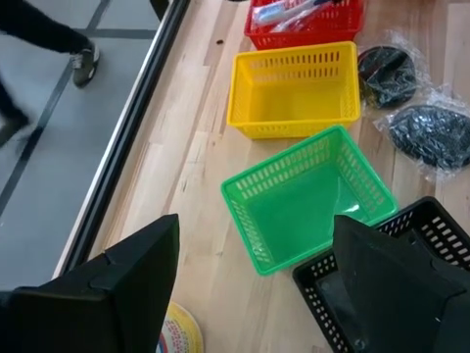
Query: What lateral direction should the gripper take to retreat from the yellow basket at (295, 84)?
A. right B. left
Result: B
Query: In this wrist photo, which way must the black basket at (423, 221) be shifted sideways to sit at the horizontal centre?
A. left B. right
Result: A
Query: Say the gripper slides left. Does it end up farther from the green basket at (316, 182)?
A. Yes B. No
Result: A
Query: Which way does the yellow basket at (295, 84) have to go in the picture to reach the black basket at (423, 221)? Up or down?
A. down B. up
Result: A
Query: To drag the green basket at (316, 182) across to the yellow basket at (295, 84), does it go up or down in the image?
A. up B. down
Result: A
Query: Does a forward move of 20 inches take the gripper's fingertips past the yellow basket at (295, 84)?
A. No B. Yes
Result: B
